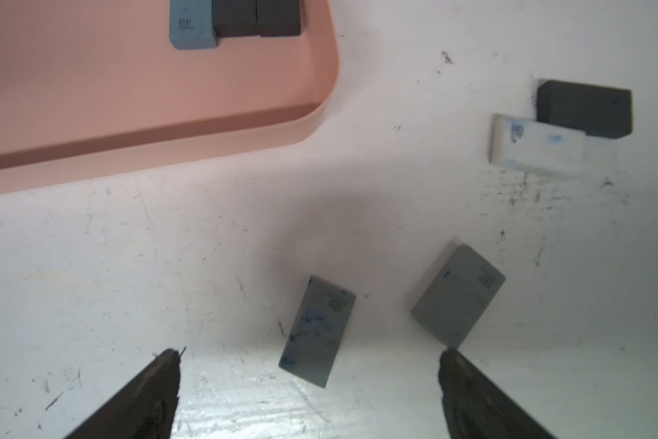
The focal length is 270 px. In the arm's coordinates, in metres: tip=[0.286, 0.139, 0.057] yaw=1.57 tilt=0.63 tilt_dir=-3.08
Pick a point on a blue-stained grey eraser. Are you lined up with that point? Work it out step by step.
Blue-stained grey eraser: at (318, 330)
Spot straight below the gripper: (315, 332)
Offset right in the image ≈ 0.002 m
Offset up in the image ≈ 0.001 m
Image right, in the arm's axes = (cos(yaw), sin(yaw)) = (cos(1.57), sin(1.57)) = (0.001, 1.000)
Image up, in the arm's axes = (-sin(yaw), cos(yaw)) = (-1.000, 0.001)
Move = offset right × image right + offset up × image up = 0.002 × (0.001, 1.000) + 0.001 × (-1.000, 0.001) = (-0.001, 0.002) m
Target = tip + move = (0.286, 0.139) + (-0.001, 0.002) = (0.285, 0.141) m
Length of the move = √((-0.001)² + 0.002²) = 0.002 m
Lined up (within 0.02 m)? 0.002 < 0.02, so yes
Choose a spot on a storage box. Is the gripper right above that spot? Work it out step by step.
Storage box: at (93, 95)
Spot straight below the gripper: (315, 332)
Offset right in the image ≈ -0.130 m
Offset up in the image ≈ 0.121 m
Image right, in the arm's axes = (cos(yaw), sin(yaw)) = (cos(1.57), sin(1.57)) = (0.001, 1.000)
Image up, in the arm's axes = (-sin(yaw), cos(yaw)) = (-1.000, 0.001)
Move = offset right × image right + offset up × image up = -0.130 × (0.001, 1.000) + 0.121 × (-1.000, 0.001) = (-0.121, -0.130) m
Target = tip + move = (0.286, 0.139) + (-0.121, -0.130) = (0.165, 0.009) m
Length of the move = √((-0.121)² + (-0.130)²) = 0.178 m
Lined up (within 0.02 m)? 0.178 ≥ 0.02, so no
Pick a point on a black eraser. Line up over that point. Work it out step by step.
Black eraser: at (584, 108)
Spot straight below the gripper: (315, 332)
Offset right in the image ≈ 0.149 m
Offset up in the image ≈ 0.111 m
Image right, in the arm's axes = (cos(yaw), sin(yaw)) = (cos(1.57), sin(1.57)) = (0.001, 1.000)
Image up, in the arm's axes = (-sin(yaw), cos(yaw)) = (-1.000, 0.001)
Move = offset right × image right + offset up × image up = 0.149 × (0.001, 1.000) + 0.111 × (-1.000, 0.001) = (-0.111, 0.149) m
Target = tip + move = (0.286, 0.139) + (-0.111, 0.149) = (0.175, 0.288) m
Length of the move = √((-0.111)² + 0.149²) = 0.186 m
Lined up before the move (within 0.02 m)? 0.186 ≥ 0.02, so no
